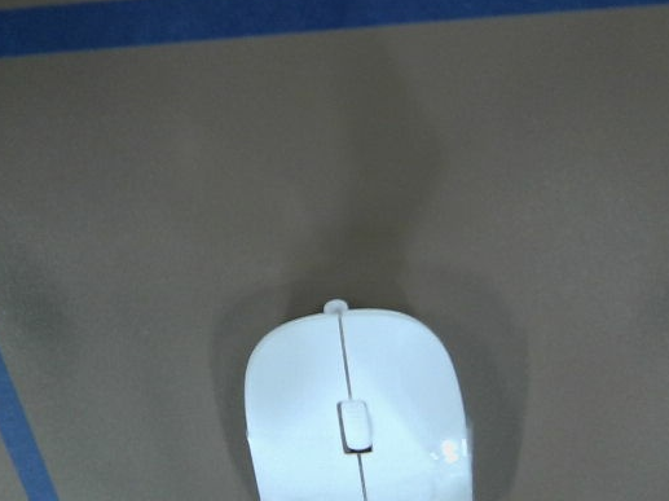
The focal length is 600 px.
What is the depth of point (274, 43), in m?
0.130
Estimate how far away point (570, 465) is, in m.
0.188
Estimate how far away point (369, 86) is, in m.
0.135
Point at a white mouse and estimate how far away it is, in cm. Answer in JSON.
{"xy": [356, 411], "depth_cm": 15.1}
